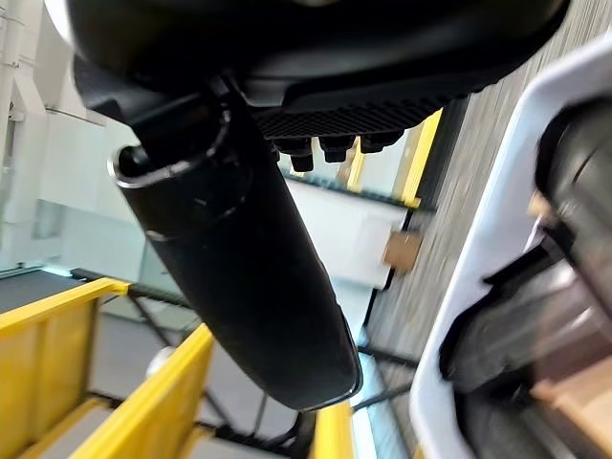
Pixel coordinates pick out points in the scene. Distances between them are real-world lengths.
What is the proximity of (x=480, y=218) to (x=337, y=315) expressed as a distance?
468 millimetres

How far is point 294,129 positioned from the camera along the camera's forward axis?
73 millimetres

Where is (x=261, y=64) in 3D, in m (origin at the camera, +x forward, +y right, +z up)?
(0.046, -0.007, 0.028)

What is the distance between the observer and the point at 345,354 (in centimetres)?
7.4

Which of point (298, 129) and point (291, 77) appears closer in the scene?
point (291, 77)

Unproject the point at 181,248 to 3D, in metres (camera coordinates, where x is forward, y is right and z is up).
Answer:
(0.052, -0.022, -0.001)

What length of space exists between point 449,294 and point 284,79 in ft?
1.633

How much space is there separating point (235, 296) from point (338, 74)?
0.145 feet

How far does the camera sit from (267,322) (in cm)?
6.1

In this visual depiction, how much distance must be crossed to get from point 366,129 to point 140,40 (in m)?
0.052

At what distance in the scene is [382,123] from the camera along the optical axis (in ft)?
0.231

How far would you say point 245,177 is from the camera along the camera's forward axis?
0.050 metres

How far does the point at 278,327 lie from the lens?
2.44 inches

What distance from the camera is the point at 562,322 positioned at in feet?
0.987

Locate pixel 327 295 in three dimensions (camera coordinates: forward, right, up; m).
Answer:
(0.067, 0.005, -0.013)

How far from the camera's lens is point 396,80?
0.049 m

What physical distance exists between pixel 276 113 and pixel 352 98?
0.016 m

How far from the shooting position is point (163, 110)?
0.046 meters

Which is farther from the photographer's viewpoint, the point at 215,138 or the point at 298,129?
the point at 298,129
